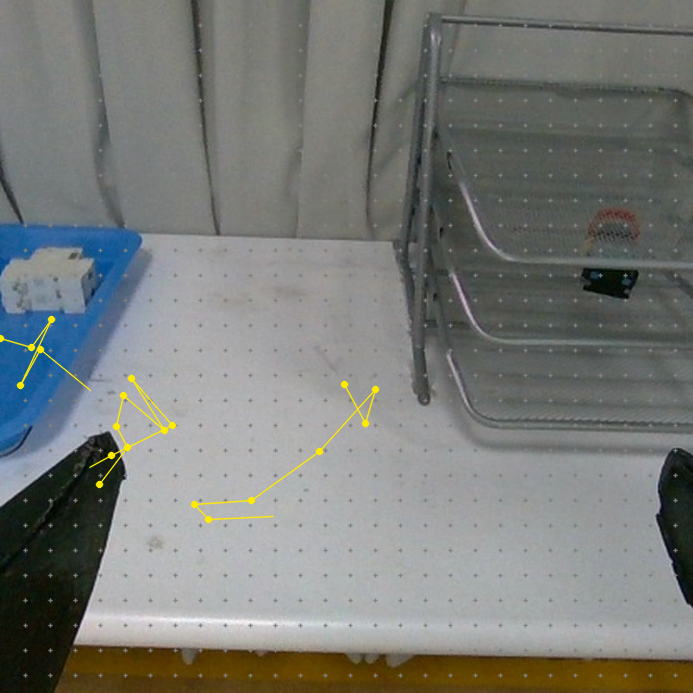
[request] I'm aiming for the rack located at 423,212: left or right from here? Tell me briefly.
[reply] Right for the rack located at 423,212.
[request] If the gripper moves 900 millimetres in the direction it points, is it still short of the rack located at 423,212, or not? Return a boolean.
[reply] False
